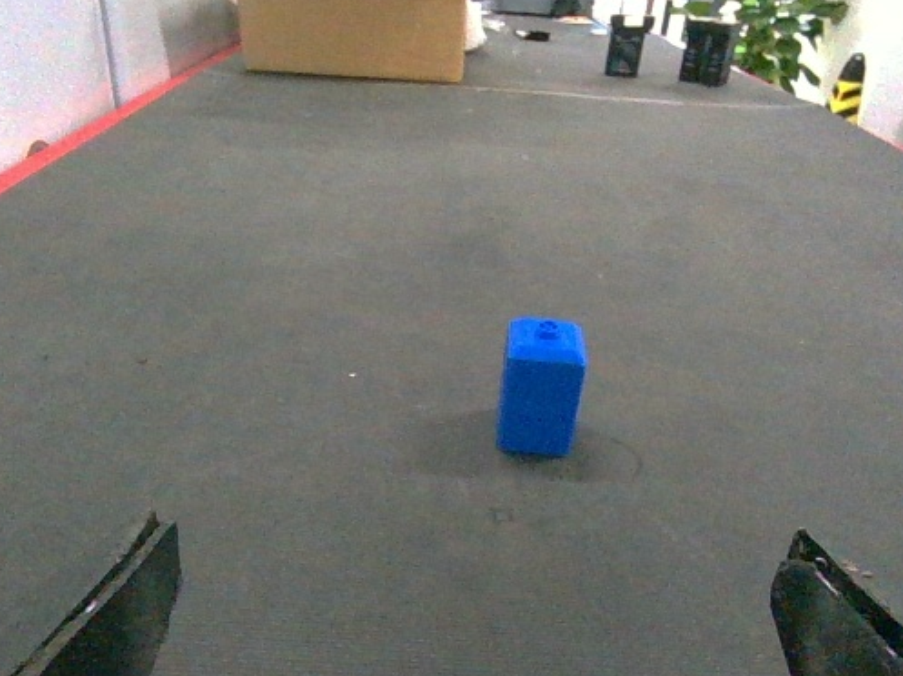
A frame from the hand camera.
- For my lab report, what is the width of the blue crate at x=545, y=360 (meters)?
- 0.05 m
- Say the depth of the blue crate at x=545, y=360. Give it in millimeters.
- 413 mm
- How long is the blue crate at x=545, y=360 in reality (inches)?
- 3 in
